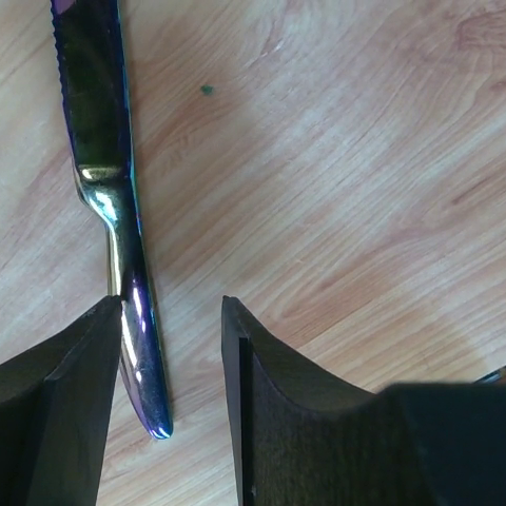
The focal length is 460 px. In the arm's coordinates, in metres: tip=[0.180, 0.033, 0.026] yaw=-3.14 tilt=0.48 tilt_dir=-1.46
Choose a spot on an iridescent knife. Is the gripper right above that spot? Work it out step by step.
Iridescent knife: at (141, 373)
Going straight down, the gripper lands at: (174, 289)
Gap right in the picture ≈ -0.012 m
Gap up in the picture ≈ -0.033 m
Picture right, in the arm's axes = (cos(yaw), sin(yaw)) = (cos(-3.14), sin(-3.14)) = (-1.000, -0.002)
Picture up, in the arm's axes = (-sin(yaw), cos(yaw)) = (0.002, -1.000)
Move = gap right · picture right + gap up · picture up = -0.012 · (-1.000, -0.002) + (-0.033) · (0.002, -1.000) = (0.012, 0.033) m
New position = tip + move = (0.180, 0.033) + (0.012, 0.033) = (0.192, 0.066) m
Distance to move = √(0.012² + 0.033²) = 0.035 m
Lined up (within 0.02 m)? 0.035 ≥ 0.02, so no
